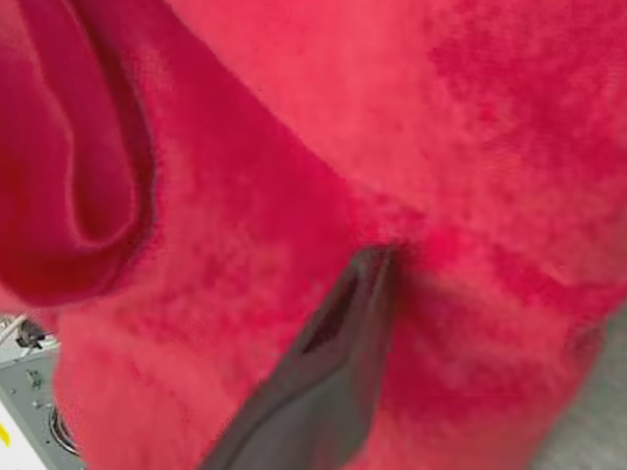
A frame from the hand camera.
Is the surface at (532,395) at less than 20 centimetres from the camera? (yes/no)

yes

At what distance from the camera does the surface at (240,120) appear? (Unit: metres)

about 0.131 metres

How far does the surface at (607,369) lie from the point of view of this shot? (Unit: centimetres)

about 10.3 centimetres

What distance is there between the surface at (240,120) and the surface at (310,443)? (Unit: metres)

about 0.070 metres

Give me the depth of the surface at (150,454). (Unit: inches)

about 6.5 inches

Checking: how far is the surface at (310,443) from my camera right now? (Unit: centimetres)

about 7.8 centimetres

